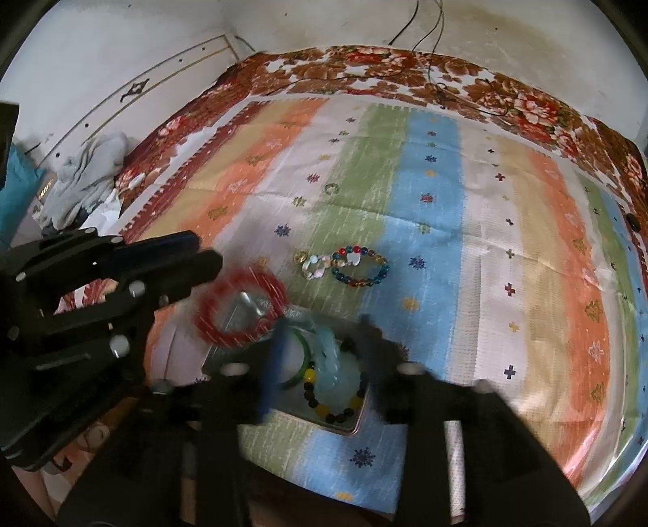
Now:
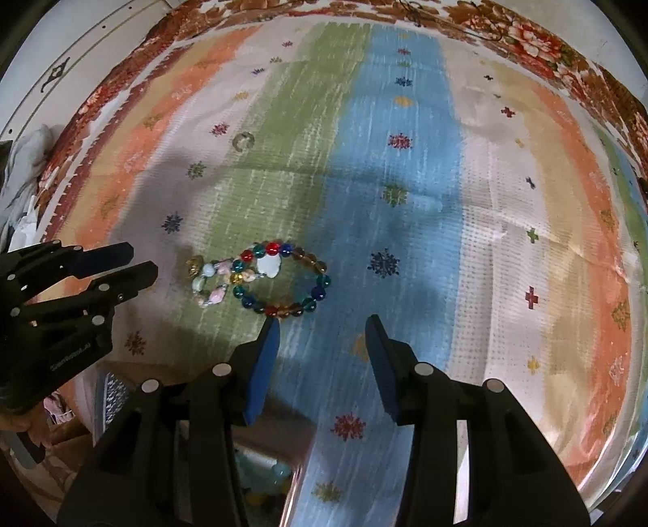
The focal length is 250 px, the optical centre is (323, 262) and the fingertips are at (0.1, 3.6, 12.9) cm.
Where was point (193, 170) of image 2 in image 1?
[297, 201]
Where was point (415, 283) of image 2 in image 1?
[435, 274]
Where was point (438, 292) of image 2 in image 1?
[449, 279]
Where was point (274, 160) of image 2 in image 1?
[353, 203]
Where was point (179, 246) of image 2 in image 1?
[289, 244]
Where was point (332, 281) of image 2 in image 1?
[390, 269]
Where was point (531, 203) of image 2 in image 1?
[510, 234]
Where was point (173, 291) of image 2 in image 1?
[283, 270]
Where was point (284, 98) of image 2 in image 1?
[355, 164]
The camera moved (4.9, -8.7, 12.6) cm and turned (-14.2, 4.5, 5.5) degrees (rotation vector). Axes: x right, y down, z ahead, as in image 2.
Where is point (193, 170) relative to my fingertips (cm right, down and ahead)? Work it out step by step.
Match in image 1: (297, 201)
Lens distortion: too large to triangulate
Depth by eye ≈ 21.7 cm
Right of the camera ≈ -13.3 cm
Down from the camera ≈ -9.4 cm
From the fingertips = (right, down, depth) - fingertips = (-13.3, -9.4, 21.7) - (0.1, 3.6, 12.9) = (-13.4, -13.0, 8.8) cm
Between the fingers? no
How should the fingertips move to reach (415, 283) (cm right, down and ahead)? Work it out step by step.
Match in image 1: (435, 274)
Lens distortion: small
Without the rotation = (435, 274) rotated by (14.2, -4.5, -5.5) degrees = (412, 202)
Disparity in y = 202 - 283 = -81 px
Pixels from centre = 202 - 262 = -60 px
Depth = (focal length × move down - pixels from centre × move ahead) / disparity = (250 × (-8.7) - (-60) × 12.6) / (-81) = (-2175 - (-756)) / (-81) = -1419 / (-81) = 17.5 cm
Right of the camera ≈ 6.8 cm
Down from the camera ≈ 1.6 cm
From the fingertips = (right, down, depth) - fingertips = (6.8, 1.6, 17.5) - (0.1, 3.6, 12.9) = (6.7, -2.0, 4.6) cm
Between the fingers? no
